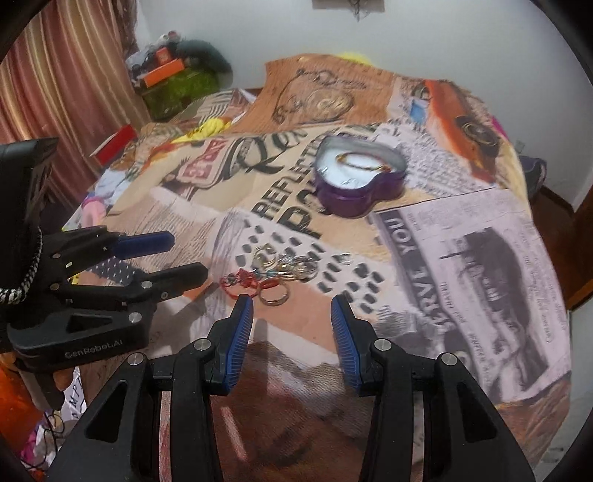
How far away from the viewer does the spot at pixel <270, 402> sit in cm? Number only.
10
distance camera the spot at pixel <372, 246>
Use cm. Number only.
19
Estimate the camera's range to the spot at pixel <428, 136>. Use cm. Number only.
35
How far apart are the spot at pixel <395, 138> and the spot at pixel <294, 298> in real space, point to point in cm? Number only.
27
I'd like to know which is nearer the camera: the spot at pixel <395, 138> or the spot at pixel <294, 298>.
spot at pixel <294, 298>
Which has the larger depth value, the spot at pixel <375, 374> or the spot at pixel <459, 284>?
spot at pixel <459, 284>
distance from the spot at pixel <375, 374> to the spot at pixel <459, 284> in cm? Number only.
14
